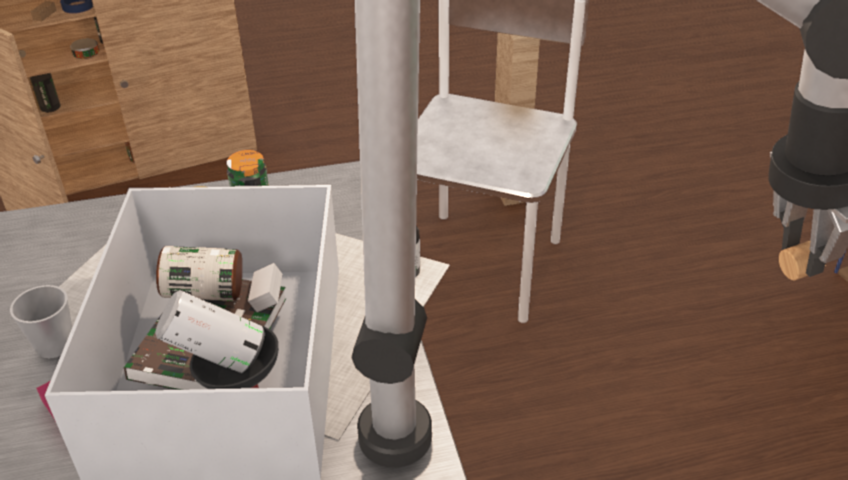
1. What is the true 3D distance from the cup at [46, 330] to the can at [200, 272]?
roughly 0.8 ft
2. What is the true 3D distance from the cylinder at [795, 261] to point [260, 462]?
roughly 2.2 ft
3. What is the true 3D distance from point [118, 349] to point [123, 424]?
roughly 0.7 ft
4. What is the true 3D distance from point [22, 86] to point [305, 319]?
roughly 5.0 ft
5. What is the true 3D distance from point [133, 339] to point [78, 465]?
roughly 0.8 ft
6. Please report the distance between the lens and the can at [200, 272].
roughly 4.1 ft
